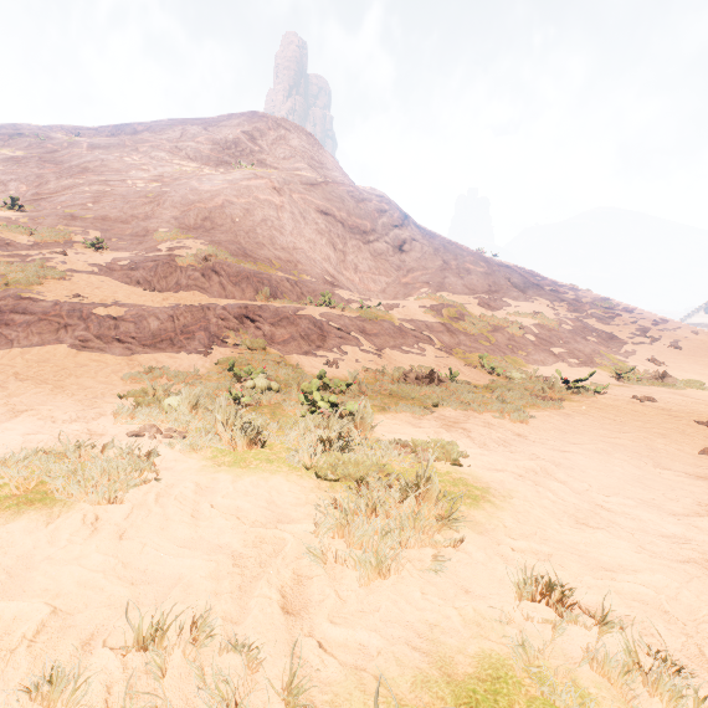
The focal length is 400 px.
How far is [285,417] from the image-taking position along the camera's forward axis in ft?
16.3

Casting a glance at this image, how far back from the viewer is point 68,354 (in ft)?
25.9

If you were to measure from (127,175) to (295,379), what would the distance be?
69.4ft

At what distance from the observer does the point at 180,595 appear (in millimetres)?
1854

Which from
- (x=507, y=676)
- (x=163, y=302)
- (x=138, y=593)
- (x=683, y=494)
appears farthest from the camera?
(x=163, y=302)

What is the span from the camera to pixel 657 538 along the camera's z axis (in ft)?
9.14

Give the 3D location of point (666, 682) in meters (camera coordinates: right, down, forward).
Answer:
(1.16, 1.22, 1.51)

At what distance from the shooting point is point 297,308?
37.8ft

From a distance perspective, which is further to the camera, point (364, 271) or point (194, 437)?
point (364, 271)

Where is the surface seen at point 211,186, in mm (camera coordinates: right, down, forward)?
(-6880, -8093, 19014)

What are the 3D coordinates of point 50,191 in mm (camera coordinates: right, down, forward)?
(-15397, -8235, 19787)

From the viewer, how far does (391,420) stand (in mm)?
5718

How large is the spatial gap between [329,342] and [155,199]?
41.4ft

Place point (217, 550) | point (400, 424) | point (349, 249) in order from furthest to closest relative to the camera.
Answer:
point (349, 249) → point (400, 424) → point (217, 550)

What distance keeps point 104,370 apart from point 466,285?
60.9ft

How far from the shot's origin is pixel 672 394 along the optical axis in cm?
1107

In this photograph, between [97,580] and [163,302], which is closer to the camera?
[97,580]

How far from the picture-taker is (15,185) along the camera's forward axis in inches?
803

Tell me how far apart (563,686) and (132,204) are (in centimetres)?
2033

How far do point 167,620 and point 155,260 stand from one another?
1288cm

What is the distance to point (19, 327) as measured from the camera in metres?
8.17

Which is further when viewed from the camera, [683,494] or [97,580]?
[683,494]

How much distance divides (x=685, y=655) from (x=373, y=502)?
64.2 inches
